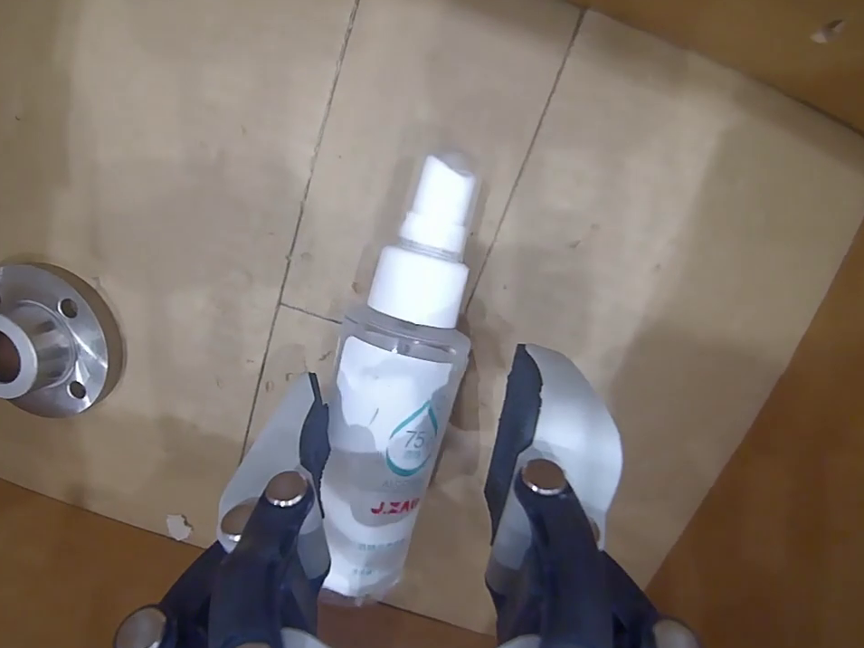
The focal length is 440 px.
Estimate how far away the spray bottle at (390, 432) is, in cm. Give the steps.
True span ~ 13.6 cm
Opposite edges: (363, 603), (435, 156)
Apparent span = sqrt((435 - 363)**2 + (603 - 156)**2) = 453 px
Depth = focal length * true span / apparent span = 440 * 13.6 / 453 = 13.2 cm
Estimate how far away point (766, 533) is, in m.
0.14
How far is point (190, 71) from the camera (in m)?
0.13
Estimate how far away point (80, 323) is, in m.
0.15
